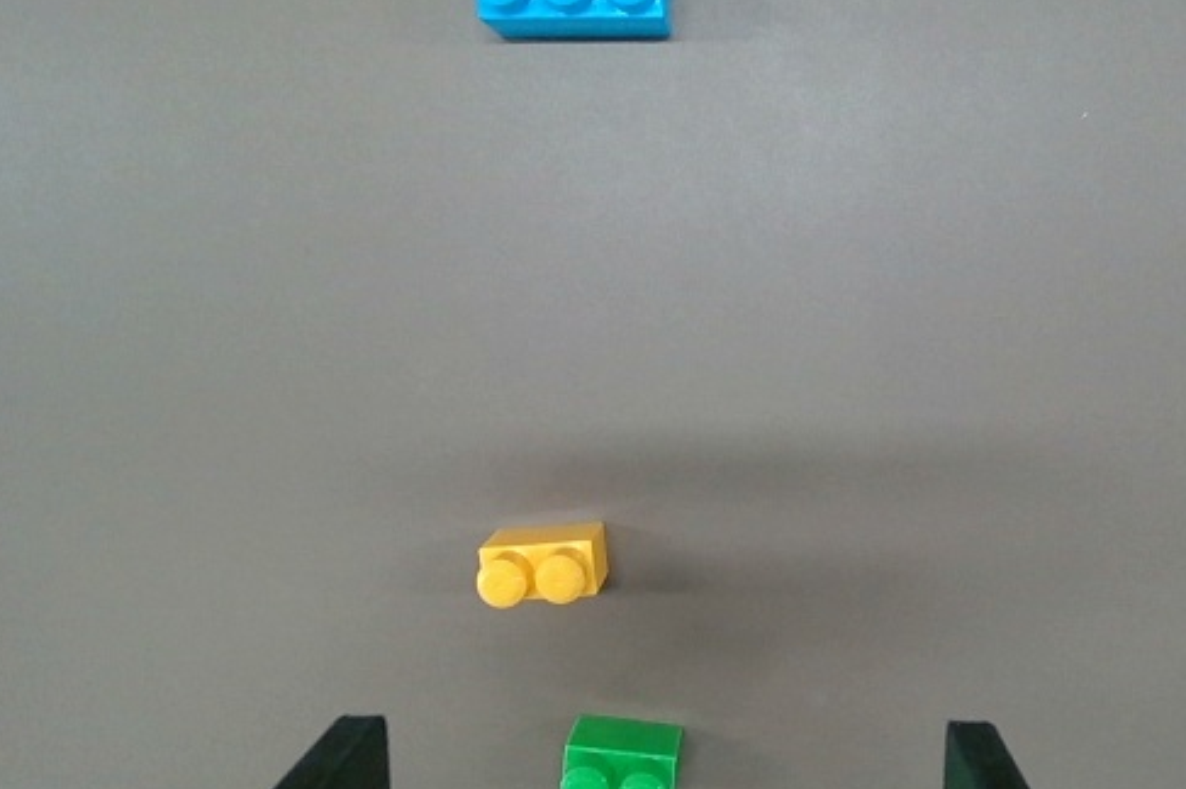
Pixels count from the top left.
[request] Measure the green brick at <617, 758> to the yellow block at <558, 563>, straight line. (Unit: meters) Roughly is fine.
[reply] That's roughly 0.12 m.
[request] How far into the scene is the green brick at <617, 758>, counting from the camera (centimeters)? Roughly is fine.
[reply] It's roughly 52 cm from the lens.
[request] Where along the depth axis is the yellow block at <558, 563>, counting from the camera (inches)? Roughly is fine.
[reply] Close to 20 in.
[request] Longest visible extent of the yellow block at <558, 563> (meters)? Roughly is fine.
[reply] close to 0.07 m
